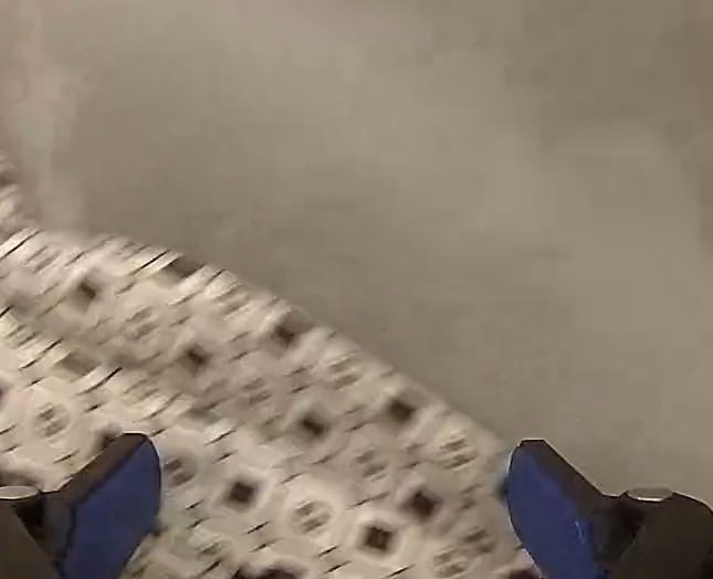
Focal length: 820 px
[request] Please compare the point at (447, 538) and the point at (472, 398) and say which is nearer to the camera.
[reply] the point at (447, 538)
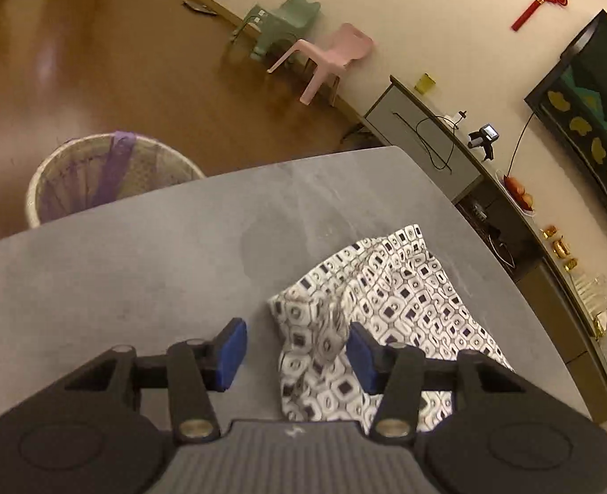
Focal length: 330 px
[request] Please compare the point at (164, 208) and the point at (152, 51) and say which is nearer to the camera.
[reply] the point at (164, 208)
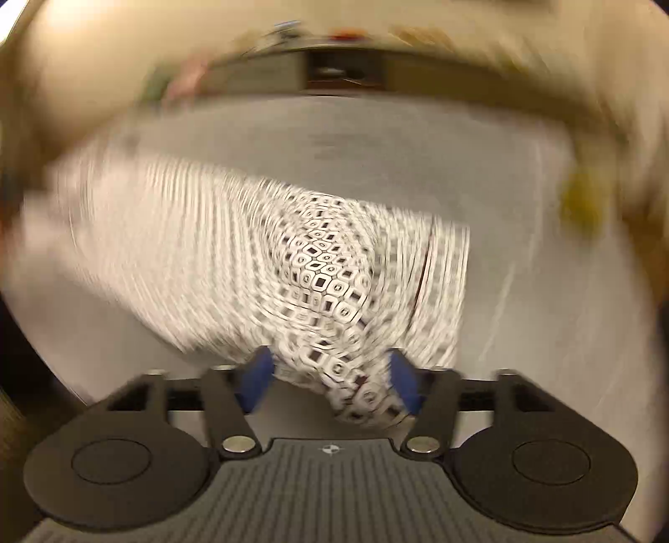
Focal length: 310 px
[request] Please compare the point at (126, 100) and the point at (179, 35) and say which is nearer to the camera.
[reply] the point at (179, 35)
